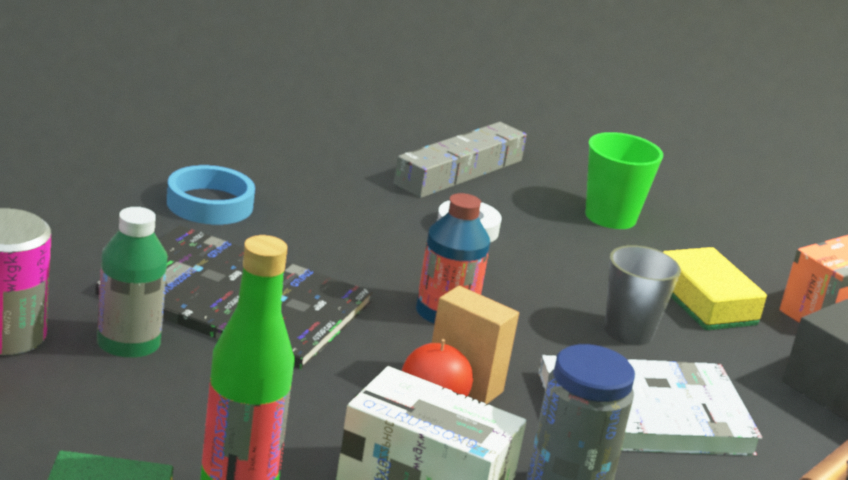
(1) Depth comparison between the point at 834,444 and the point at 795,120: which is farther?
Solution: the point at 795,120
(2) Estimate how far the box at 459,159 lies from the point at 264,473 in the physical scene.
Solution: 2ft
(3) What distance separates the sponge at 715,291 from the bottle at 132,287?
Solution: 2ft
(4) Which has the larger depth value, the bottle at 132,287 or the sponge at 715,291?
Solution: the sponge
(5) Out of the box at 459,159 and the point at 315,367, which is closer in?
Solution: the point at 315,367
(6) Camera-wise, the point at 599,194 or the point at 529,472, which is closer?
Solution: the point at 529,472
